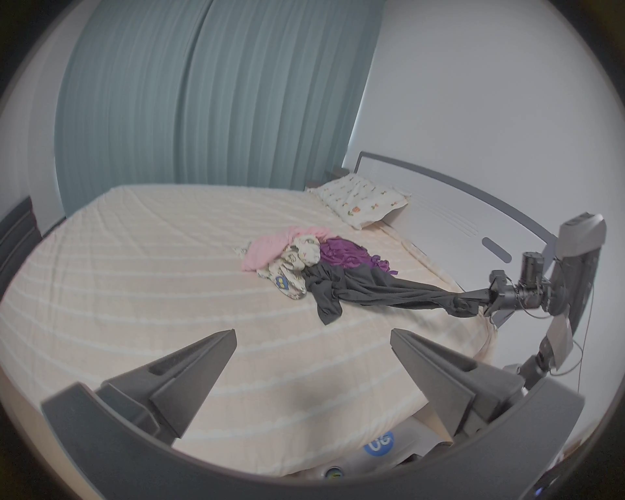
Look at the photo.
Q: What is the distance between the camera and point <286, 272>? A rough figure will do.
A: 19 inches
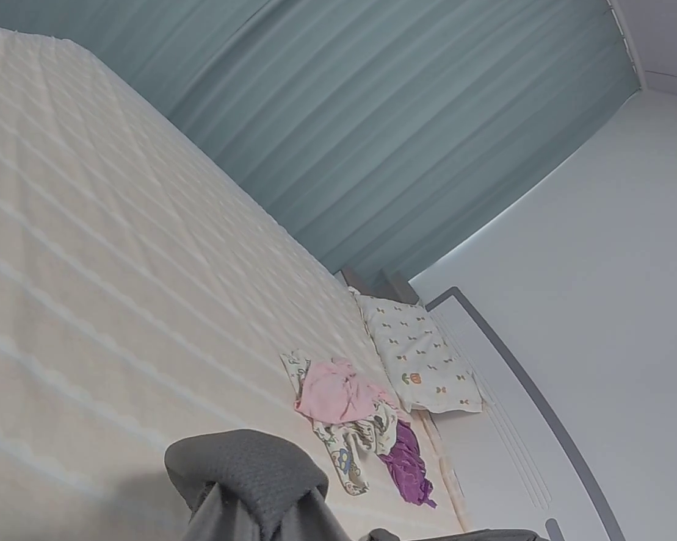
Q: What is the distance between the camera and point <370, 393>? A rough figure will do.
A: 25 inches
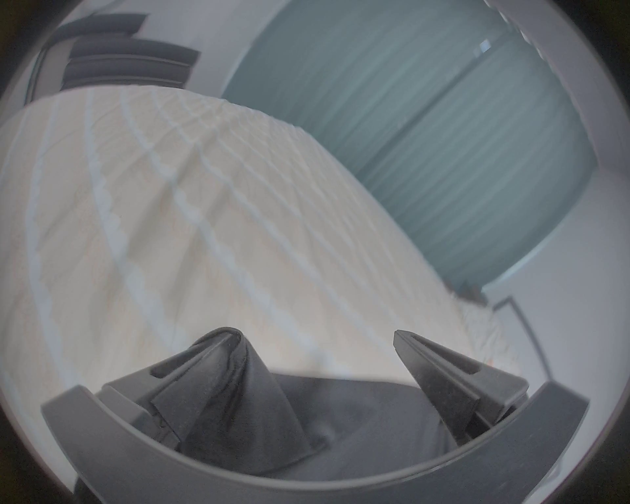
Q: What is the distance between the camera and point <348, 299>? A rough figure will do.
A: 9 inches
